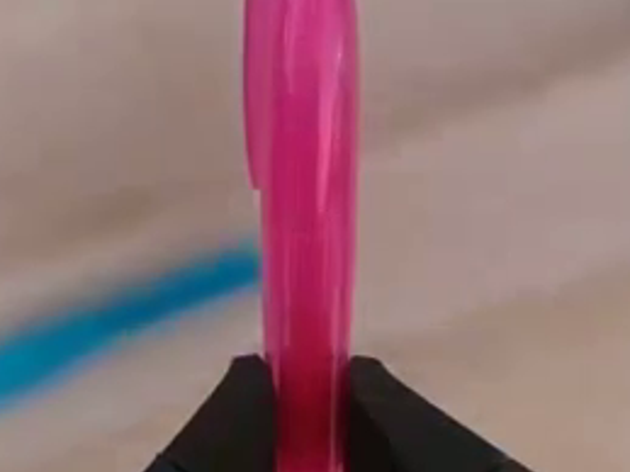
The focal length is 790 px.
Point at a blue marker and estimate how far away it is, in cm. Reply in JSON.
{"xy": [30, 358], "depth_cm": 18.0}
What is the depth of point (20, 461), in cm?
18.8
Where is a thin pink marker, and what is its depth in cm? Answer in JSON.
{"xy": [300, 15], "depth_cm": 9.5}
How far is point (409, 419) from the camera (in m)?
0.085
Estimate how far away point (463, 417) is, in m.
0.197
